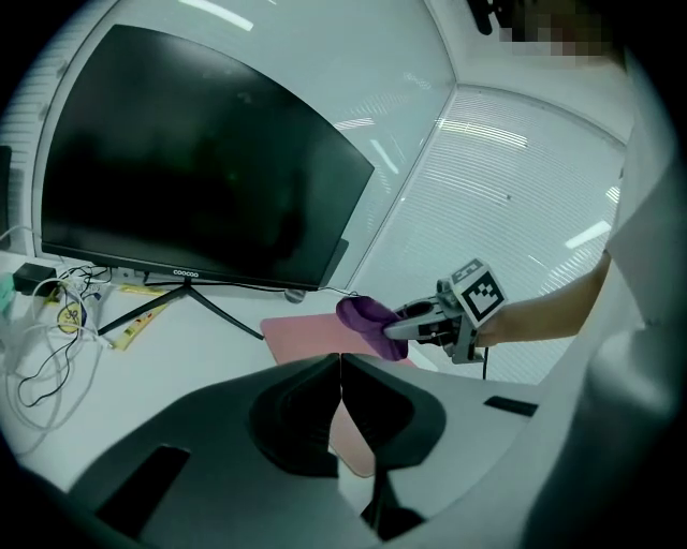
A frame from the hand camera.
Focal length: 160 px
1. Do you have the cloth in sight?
Yep
